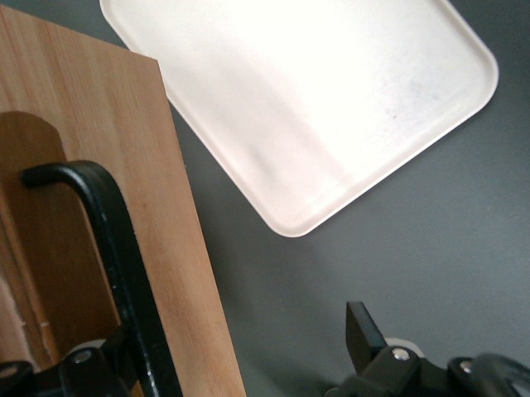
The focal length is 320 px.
1. Operator question: how far should I jog the arm left/right and up/down to center on the black handle at (125,265)? Answer in inches.
1.6 to the left; 1.4 up
